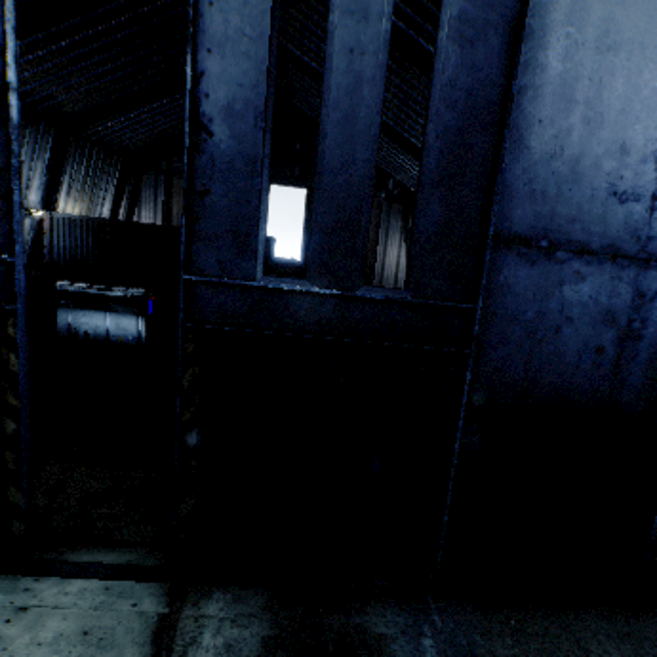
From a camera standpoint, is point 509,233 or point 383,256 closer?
point 509,233

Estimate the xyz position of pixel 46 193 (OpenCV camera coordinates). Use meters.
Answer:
(-16.33, -7.52, 37.92)

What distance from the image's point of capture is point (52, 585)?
31.4 ft

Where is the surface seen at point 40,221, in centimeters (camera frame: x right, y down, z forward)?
(-1686, -594, 3812)

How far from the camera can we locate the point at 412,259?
958 centimetres

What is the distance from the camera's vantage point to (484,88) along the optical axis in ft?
30.6

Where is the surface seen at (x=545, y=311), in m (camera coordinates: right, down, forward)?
(3.55, -0.23, 9.92)

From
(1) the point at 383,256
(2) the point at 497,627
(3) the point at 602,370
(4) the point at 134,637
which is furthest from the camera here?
(1) the point at 383,256

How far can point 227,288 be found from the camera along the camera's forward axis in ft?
31.3

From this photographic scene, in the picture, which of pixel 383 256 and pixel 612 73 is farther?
pixel 383 256

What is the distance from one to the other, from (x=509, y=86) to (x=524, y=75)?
36cm

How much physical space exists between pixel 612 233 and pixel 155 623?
30.7ft

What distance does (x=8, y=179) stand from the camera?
9.26 m

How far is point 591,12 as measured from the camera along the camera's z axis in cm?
941

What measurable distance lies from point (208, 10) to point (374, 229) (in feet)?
155

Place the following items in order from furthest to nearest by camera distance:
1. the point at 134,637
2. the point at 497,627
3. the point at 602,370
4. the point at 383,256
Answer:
the point at 383,256 → the point at 602,370 → the point at 497,627 → the point at 134,637

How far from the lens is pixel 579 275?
9865mm

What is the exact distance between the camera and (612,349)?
10.0 meters

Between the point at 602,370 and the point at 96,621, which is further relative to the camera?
the point at 602,370

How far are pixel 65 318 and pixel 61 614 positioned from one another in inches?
757

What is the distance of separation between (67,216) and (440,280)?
29.8 m

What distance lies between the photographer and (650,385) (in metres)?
10.1

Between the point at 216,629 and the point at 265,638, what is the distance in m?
0.78
